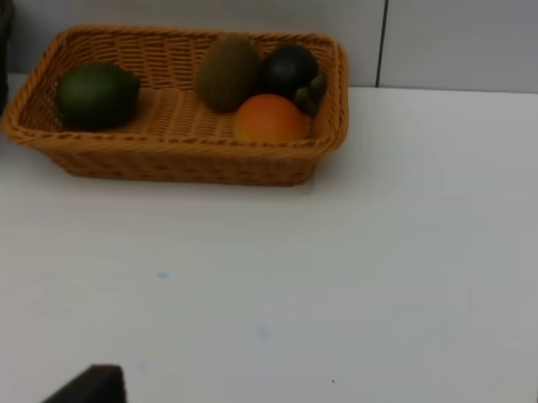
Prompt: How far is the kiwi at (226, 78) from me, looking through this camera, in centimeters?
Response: 65.5 centimeters

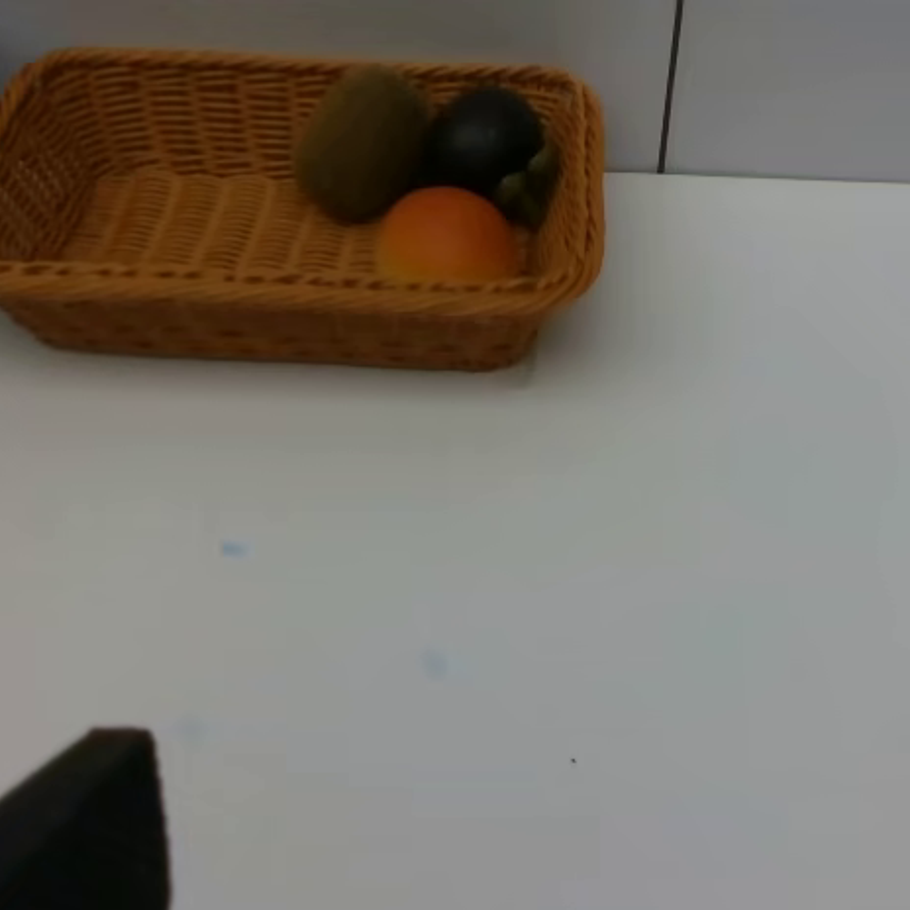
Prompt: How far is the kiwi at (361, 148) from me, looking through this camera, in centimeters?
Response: 65.4 centimeters

